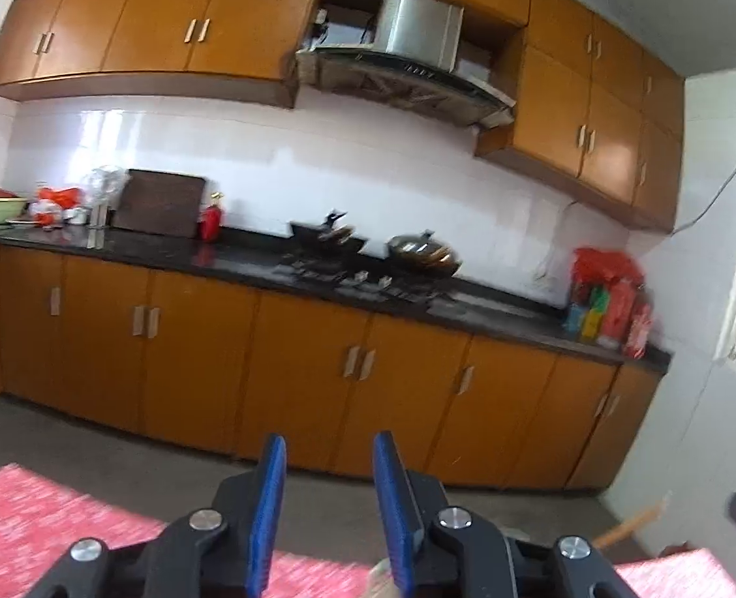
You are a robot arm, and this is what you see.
Input: I'd like the distance from the camera to the surface at (130,392). Tell me briefly.
Output: Somewhere near 1.25 metres.
Input: how much deeper in the frame is the surface at (439,167) than the surface at (511,379)
Tell me briefly.
Output: About 0.36 metres further away.
Input: Roughly how far is the surface at (249,37) from the surface at (613,435) in the actual scene? Tell me briefly.
Output: I get 2.30 metres.
Input: Tell me by how much the surface at (613,435) is farther from the camera than the surface at (70,306). Tell me briefly.
Output: by 0.43 metres
